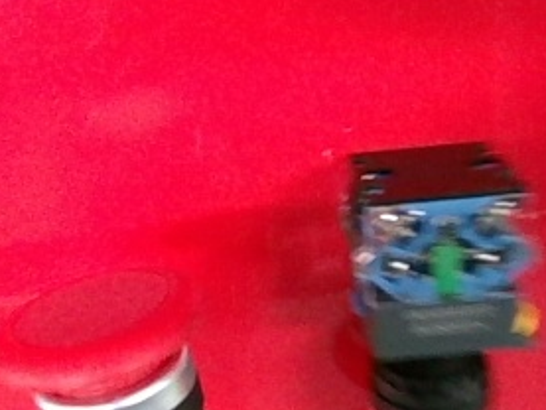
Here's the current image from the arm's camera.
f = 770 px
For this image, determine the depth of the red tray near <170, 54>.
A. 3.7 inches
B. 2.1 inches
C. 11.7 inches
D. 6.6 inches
D.
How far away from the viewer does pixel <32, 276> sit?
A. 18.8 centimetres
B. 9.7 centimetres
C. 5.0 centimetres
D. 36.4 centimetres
A.
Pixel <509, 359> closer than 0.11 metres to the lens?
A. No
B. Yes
A.
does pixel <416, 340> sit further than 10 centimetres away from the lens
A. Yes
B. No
A.
